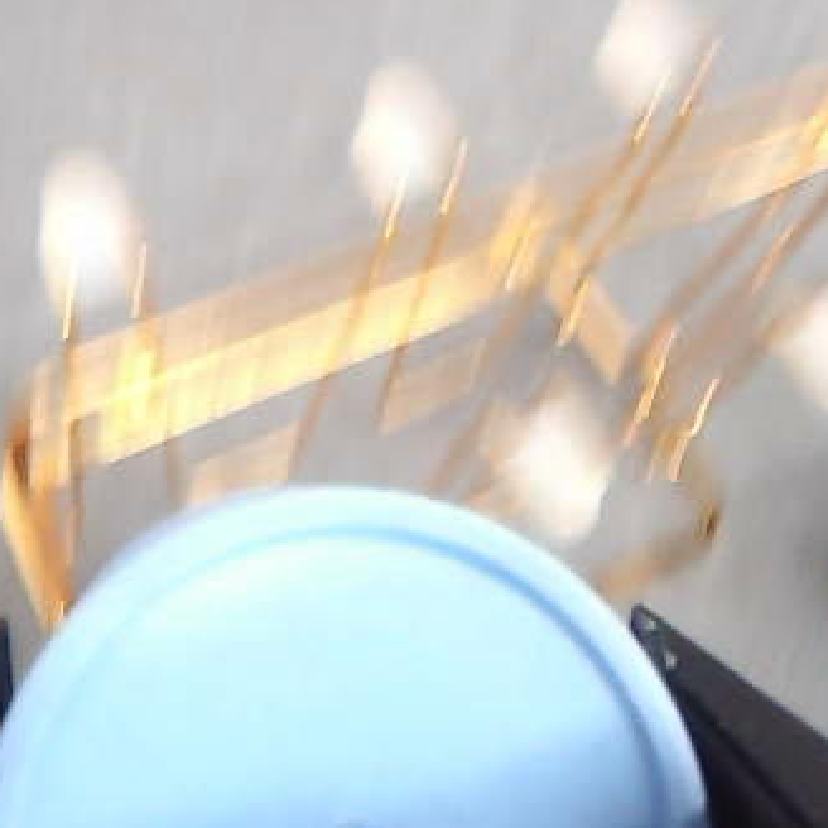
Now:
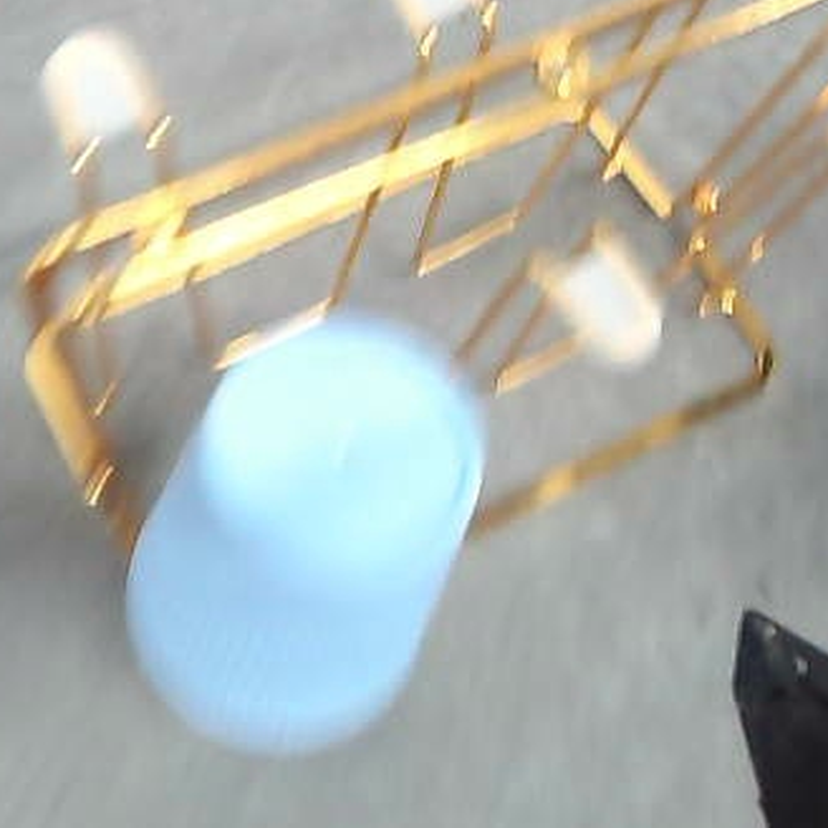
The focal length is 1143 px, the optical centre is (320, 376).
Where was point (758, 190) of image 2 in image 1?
[703, 357]
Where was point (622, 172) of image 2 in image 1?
[573, 339]
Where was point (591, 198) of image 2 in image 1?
[545, 359]
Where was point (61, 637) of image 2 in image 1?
hidden
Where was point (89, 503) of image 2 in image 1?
hidden
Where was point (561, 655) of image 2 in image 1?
hidden
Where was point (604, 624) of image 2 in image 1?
hidden
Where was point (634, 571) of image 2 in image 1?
hidden
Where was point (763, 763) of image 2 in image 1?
on the gripper
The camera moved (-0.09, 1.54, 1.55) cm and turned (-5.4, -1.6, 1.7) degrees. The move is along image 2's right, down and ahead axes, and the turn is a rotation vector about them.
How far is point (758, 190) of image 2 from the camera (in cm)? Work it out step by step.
In image 1: (703, 357)
Lens distortion: small
Without the rotation = (703, 357) rotated by (5.4, 1.6, -1.7) degrees = (739, 236)
Shift in y = 236 − 190 = 46 px
Pixels from centre = 236 − 376 = -140 px
Depth = (focal length × move down − pixels from centre × move ahead) ÷ shift = (1143 × 1.54 − (-140) × 1.55) ÷ 46 = (1760.22 − (-217)) ÷ 46 = 1977.22 ÷ 46 = 43.0 cm
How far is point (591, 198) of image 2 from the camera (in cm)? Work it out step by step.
In image 1: (545, 359)
Lens distortion: small
Without the rotation = (545, 359) rotated by (5.4, 1.6, -1.7) degrees = (578, 243)
Shift in y = 243 − 198 = 45 px
Pixels from centre = 243 − 376 = -133 px
Depth = (focal length × move down − pixels from centre × move ahead) ÷ shift = (1143 × 1.54 − (-133) × 1.55) ÷ 45 = (1760.22 − (-206.15)) ÷ 45 = 1966.37 ÷ 45 = 43.7 cm
